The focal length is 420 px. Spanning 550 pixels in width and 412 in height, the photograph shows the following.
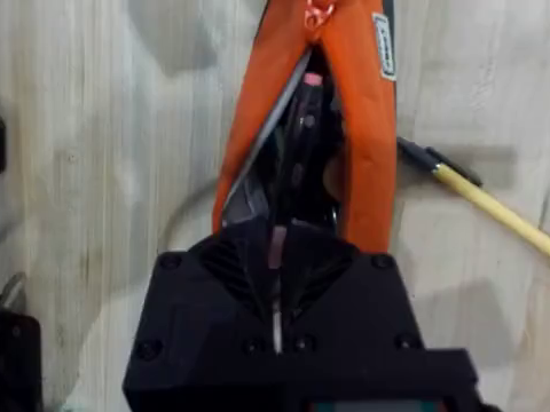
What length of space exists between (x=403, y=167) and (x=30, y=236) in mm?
305

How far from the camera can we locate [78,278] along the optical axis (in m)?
0.350

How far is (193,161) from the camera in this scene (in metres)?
0.316

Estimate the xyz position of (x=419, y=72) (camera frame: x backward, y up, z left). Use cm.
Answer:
(-27.9, 8.9, -9.7)

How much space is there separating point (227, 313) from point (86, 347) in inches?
11.01

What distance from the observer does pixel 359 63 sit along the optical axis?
0.649 feet

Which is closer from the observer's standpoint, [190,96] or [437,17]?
[437,17]

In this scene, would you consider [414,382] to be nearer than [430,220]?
Yes

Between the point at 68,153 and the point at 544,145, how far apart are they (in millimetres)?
346

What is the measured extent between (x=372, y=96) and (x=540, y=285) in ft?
0.631

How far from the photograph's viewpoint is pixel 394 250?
30.1 cm

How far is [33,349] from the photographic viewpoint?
0.364 meters

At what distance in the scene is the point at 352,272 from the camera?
0.159 m

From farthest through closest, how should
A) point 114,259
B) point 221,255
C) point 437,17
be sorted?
point 114,259 → point 437,17 → point 221,255

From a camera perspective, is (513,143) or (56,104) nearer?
(513,143)

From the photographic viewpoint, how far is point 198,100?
0.308m

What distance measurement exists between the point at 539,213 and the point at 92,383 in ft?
1.237

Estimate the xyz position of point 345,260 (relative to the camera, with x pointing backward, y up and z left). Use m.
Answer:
(-0.166, -0.021, -0.028)

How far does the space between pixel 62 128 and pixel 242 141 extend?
0.194 meters

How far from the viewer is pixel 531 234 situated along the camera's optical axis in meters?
0.277

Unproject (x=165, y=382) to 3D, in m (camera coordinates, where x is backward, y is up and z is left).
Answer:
(-0.116, -0.049, 0.030)

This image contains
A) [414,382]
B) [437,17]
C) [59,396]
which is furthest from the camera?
[59,396]

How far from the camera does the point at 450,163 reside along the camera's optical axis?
0.926 feet
